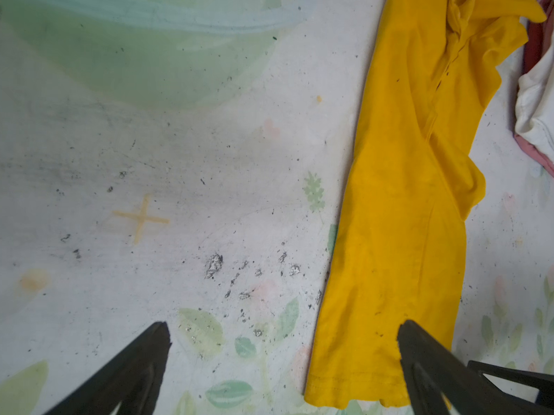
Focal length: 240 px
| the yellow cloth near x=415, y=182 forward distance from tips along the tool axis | 20 cm |
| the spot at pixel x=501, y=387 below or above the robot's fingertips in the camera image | below |
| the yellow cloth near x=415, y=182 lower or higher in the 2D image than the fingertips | higher |
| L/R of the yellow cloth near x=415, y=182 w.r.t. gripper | right |
